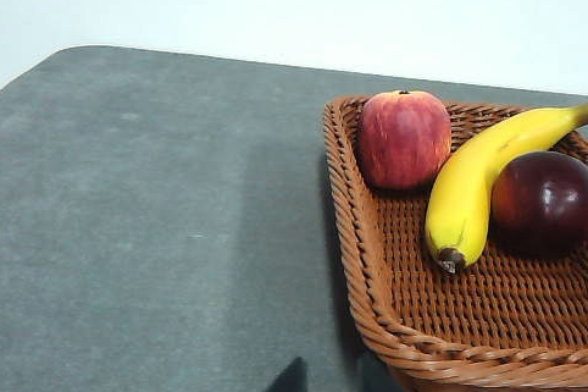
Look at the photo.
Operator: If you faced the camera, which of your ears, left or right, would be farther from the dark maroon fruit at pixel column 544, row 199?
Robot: right
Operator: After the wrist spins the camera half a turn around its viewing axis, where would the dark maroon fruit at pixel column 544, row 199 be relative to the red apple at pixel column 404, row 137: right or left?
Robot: left
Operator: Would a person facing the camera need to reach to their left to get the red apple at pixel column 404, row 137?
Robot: yes
